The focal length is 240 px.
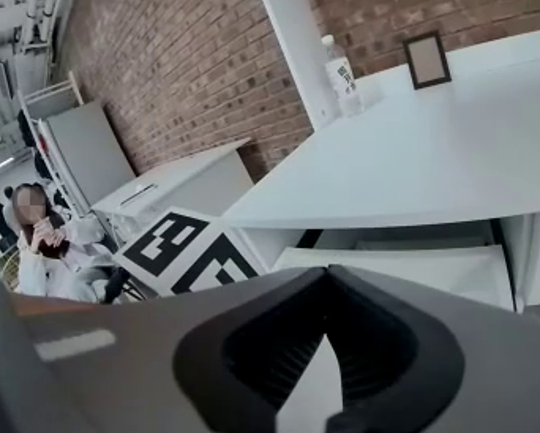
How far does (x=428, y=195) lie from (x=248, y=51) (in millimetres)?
946

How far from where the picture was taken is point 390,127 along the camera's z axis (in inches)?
14.84

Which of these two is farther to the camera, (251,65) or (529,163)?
(251,65)

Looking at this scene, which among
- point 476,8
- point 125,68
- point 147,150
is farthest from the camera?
point 147,150

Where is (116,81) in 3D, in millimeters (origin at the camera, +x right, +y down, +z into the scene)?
(-1259, -945, 1580)

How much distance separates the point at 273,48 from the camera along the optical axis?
2.517ft

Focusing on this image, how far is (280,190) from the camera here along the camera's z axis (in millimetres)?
370

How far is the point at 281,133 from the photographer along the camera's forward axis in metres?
1.010

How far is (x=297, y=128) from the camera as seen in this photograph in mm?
950

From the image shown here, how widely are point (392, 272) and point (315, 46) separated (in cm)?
62.5

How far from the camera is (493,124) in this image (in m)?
0.214

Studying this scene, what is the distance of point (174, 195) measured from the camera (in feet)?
2.859

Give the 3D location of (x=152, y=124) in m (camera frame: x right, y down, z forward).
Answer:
(-0.856, -0.600, 1.580)

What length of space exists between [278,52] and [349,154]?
666 mm

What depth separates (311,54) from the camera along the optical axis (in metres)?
0.550

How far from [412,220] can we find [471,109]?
27.6 cm

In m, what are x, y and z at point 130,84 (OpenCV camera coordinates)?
(-1.051, -0.859, 1.482)

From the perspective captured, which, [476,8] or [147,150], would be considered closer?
[476,8]

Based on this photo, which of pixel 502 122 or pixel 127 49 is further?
pixel 127 49

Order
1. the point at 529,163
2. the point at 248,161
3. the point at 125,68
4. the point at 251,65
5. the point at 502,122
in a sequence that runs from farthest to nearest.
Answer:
1. the point at 125,68
2. the point at 248,161
3. the point at 251,65
4. the point at 502,122
5. the point at 529,163

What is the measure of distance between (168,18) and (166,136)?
0.770 metres

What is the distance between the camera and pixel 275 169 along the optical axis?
0.463m

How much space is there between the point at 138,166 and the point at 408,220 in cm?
242.6
